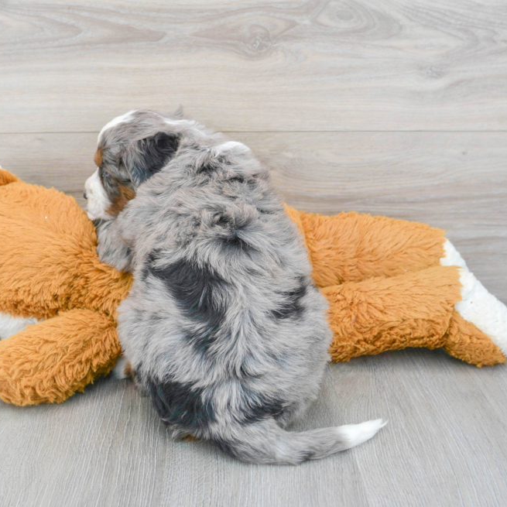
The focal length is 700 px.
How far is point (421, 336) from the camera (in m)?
0.661
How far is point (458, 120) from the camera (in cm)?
70.8
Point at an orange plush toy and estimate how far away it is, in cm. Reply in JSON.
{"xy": [80, 295], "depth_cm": 65.1}
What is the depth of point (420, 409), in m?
0.626
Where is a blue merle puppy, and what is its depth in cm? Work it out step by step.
Position in the image: (213, 290)
Edges: (132, 111), (290, 464)
Span in the image = sqrt((290 - 132)^2 + (464 - 111)^2) = 387 px
Real span: about 31.3 cm
Depth = focal length * real span / span in the image = 700 * 31.3 / 387 = 56.6 cm
